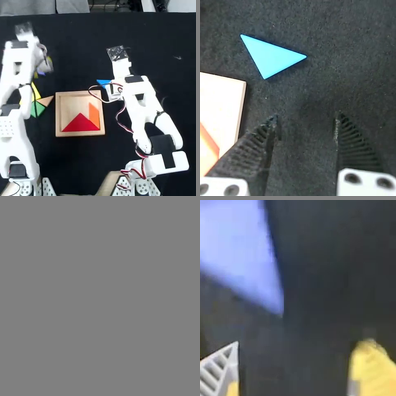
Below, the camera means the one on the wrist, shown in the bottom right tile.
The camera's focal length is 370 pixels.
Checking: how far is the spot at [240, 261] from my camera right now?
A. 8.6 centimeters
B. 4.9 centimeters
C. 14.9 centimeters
C
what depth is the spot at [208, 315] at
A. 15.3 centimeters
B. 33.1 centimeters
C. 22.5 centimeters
A
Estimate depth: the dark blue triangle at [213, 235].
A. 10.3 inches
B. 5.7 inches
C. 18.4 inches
B
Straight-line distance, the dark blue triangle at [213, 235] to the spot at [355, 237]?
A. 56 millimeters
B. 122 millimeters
A
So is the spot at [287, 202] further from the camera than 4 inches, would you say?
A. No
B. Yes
B
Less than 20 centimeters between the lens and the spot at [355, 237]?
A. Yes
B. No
A
